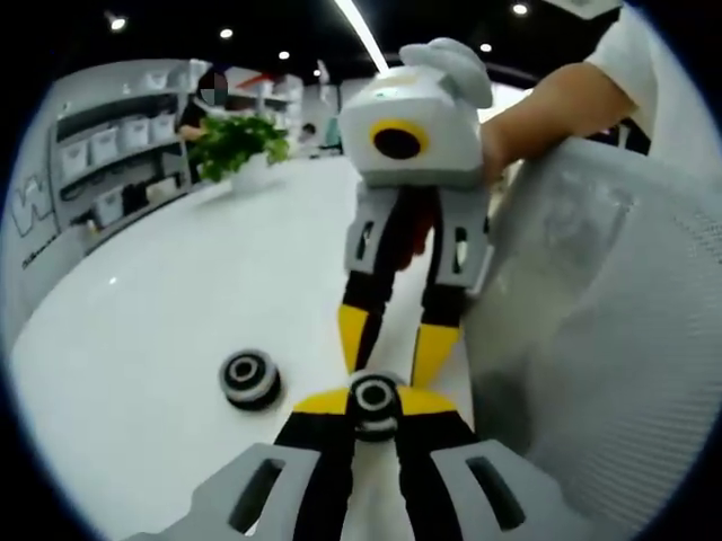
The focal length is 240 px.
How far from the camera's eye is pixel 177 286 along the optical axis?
0.25 m

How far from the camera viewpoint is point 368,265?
0.15 meters

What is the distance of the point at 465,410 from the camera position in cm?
12.6

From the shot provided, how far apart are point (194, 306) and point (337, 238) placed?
21.7 cm

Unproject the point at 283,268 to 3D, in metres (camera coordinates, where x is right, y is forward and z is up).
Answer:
(-0.102, 0.276, 0.010)

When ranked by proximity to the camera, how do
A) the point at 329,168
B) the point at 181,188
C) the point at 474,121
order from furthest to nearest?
the point at 181,188, the point at 329,168, the point at 474,121

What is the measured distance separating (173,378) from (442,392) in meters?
0.21

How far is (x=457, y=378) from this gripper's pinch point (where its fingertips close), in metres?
0.07

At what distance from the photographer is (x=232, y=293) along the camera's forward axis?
23.6 cm

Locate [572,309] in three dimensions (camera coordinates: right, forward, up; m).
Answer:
(0.148, 0.126, -0.023)

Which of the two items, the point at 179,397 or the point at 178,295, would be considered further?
the point at 178,295

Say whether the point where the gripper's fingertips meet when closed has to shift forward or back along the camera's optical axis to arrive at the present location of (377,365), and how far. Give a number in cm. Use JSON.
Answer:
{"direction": "forward", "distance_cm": 4.7}

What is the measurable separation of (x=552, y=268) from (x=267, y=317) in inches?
9.94

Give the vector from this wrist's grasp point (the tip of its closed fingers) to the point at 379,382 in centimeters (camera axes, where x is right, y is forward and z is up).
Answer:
(0.3, 1.2, -0.1)

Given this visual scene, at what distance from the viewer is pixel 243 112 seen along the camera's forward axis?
249.7 centimetres

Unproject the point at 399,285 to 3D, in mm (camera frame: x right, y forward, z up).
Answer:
(32, 243, -8)

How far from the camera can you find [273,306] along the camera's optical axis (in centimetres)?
21.9

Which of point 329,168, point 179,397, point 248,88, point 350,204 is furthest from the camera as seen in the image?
point 248,88

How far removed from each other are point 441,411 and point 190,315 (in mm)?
252

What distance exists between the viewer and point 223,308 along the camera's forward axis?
0.21 m

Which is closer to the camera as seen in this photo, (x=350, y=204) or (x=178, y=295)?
(x=178, y=295)

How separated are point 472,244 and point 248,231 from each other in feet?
1.27

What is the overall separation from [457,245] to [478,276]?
22 mm

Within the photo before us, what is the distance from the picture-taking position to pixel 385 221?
5.77 inches

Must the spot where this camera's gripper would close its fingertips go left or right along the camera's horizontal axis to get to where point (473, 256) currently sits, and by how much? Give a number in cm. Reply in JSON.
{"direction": "right", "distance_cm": 5.4}

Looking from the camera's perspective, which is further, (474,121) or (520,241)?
(520,241)

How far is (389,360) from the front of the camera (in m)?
0.17
